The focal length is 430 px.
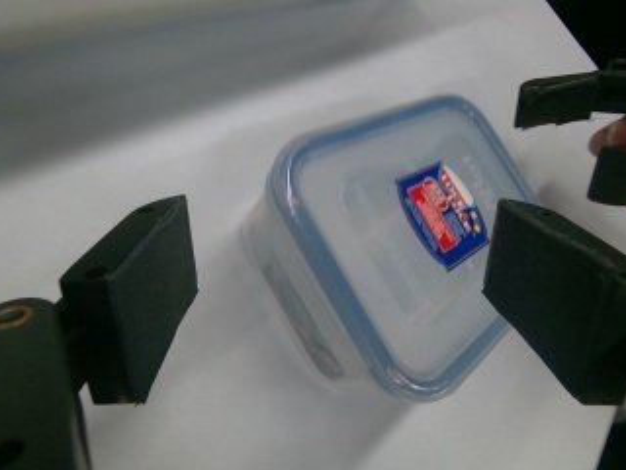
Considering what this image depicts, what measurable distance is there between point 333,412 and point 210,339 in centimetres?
5.5

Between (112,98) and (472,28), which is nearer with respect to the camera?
(112,98)

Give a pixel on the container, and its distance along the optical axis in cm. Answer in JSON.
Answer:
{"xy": [398, 235], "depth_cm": 13.9}

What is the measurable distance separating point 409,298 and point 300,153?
0.186 feet

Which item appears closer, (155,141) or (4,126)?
(4,126)

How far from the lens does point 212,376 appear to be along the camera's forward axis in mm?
144

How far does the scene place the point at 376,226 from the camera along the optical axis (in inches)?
5.39

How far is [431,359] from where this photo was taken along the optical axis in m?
0.129

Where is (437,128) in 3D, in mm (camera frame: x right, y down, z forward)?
(51, -44, 174)

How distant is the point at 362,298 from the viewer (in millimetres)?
126

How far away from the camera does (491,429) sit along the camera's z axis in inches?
7.72

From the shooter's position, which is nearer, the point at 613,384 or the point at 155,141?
the point at 613,384

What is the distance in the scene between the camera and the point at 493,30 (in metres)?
0.355

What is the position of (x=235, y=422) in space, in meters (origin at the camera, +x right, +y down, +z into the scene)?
(-0.026, 0.063, 0.142)

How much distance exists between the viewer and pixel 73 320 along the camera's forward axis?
0.071 metres

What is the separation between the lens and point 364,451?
16.1 cm

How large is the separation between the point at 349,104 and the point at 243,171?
8.1cm

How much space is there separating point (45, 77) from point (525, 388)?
0.256 m
